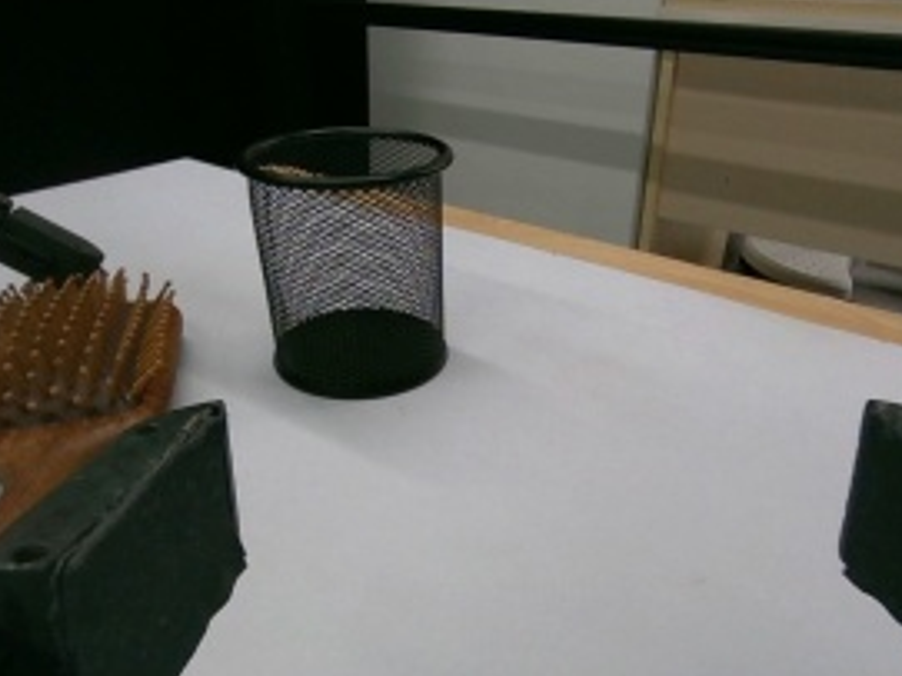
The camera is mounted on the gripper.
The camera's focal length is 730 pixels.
- If this photo were flipped vertically, top to bottom, would the cup near (351, 268) be on the right or left side of the brush near (64, 367)?
- Right
- If the brush near (64, 367) got shoved toward the cup near (351, 268), would it move to the right from the camera's view?
- Yes
